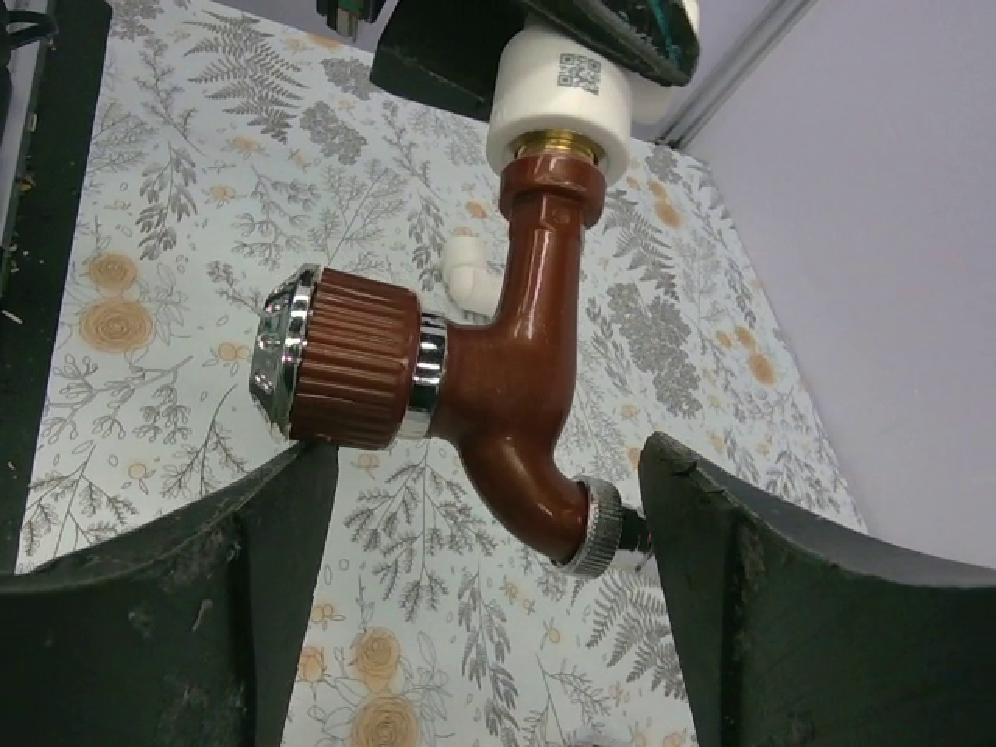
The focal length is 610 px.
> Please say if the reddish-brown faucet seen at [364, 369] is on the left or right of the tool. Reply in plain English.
The reddish-brown faucet seen at [364, 369] lies to the gripper's left.
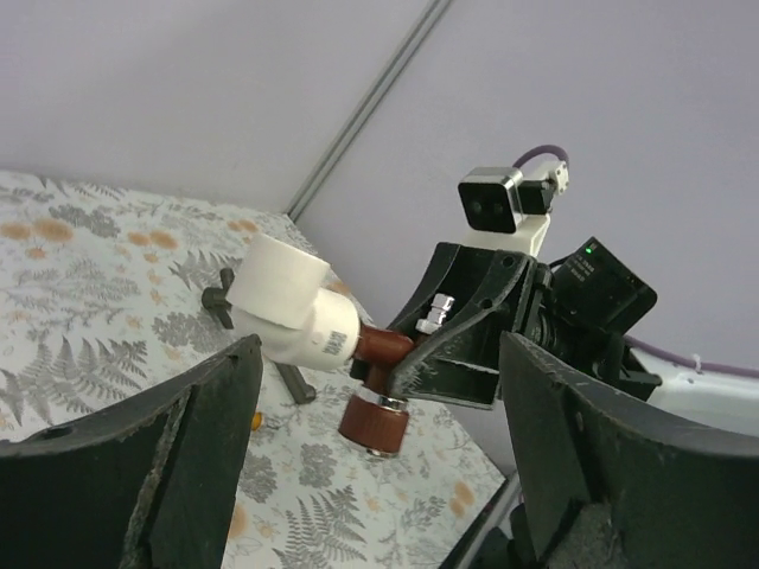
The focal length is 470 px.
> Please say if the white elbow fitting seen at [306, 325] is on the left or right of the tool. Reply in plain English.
The white elbow fitting seen at [306, 325] lies to the gripper's left.
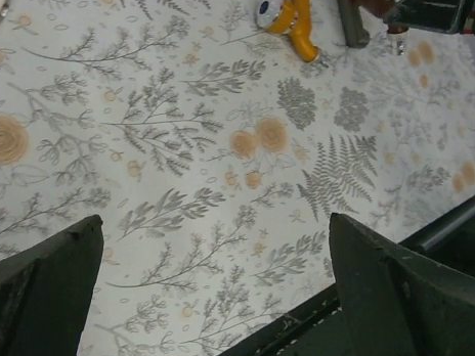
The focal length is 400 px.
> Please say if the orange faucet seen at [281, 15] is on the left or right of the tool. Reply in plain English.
The orange faucet seen at [281, 15] lies to the gripper's right.
